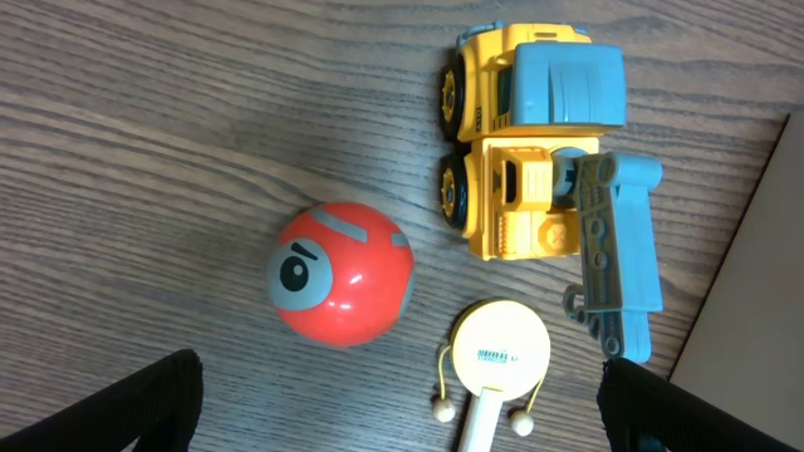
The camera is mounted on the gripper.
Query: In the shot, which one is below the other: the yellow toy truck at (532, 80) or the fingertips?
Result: the fingertips
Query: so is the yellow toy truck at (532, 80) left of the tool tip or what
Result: no
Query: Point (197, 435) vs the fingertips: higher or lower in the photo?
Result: lower
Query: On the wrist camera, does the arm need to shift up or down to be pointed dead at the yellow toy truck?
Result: up
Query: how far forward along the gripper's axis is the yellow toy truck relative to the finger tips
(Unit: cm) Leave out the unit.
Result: 7
